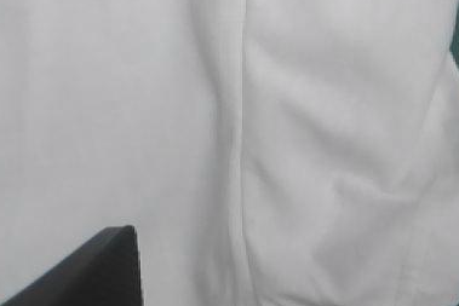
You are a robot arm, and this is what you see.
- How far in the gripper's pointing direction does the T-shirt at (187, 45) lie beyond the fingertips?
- I'd say 12.9 centimeters.
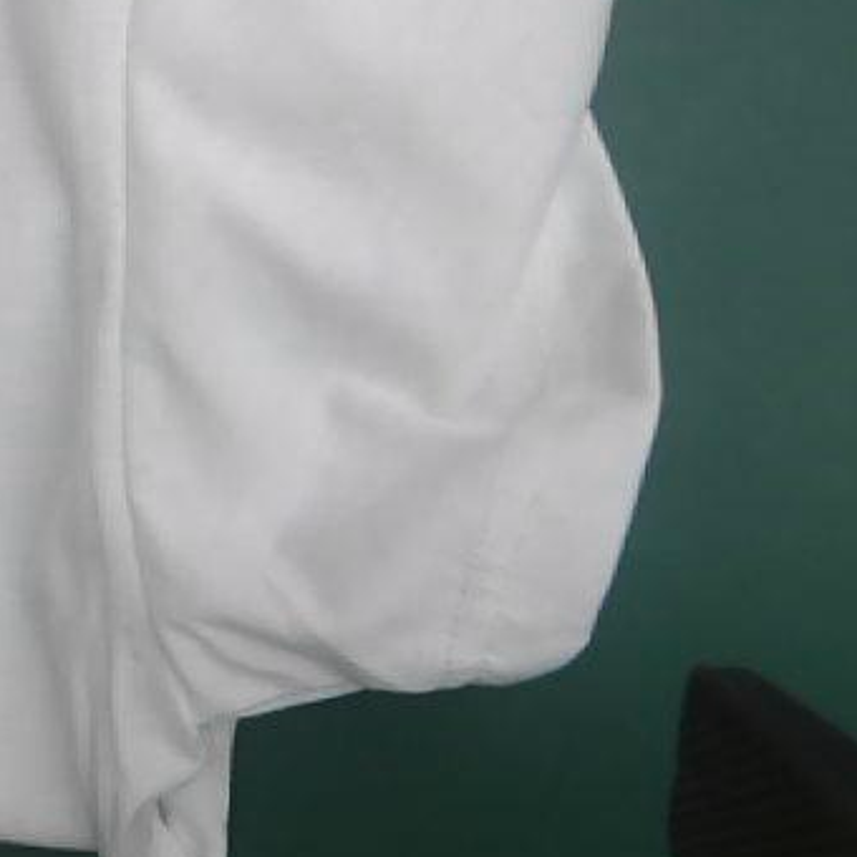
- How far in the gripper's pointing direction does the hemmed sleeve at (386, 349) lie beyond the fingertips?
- I'd say 11.5 centimeters.
